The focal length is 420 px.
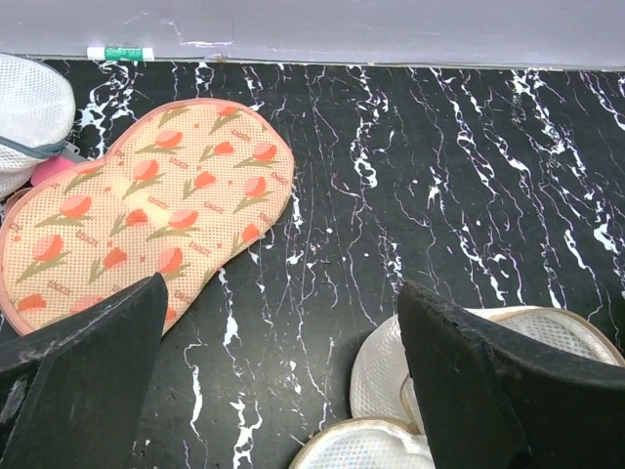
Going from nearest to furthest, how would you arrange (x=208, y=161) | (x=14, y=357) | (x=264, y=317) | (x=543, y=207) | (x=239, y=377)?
(x=14, y=357), (x=239, y=377), (x=264, y=317), (x=208, y=161), (x=543, y=207)

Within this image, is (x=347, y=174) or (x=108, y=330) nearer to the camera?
(x=108, y=330)

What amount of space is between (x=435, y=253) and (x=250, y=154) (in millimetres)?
236

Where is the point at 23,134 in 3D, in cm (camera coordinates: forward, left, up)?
(40.3, 28.9, 10.1)

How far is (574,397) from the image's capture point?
0.059 metres

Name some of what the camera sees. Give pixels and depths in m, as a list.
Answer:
- peach floral pouch (143, 211): 0.400 m

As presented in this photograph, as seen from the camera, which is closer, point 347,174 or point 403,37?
point 347,174

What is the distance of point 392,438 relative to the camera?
13.83 inches

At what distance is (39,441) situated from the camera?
0.072 meters

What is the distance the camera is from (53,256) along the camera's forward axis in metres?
0.369

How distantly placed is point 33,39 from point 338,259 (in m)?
0.464

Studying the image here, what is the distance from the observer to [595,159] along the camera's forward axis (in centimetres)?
61.4

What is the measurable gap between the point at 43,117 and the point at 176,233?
7.74 inches

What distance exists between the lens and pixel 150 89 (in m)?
0.509

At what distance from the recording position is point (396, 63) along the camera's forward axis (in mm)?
620

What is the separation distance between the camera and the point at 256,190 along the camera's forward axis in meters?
0.444

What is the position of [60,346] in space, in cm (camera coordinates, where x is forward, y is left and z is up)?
(8.3, 5.2, -2.3)

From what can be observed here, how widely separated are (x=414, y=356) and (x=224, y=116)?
0.396m
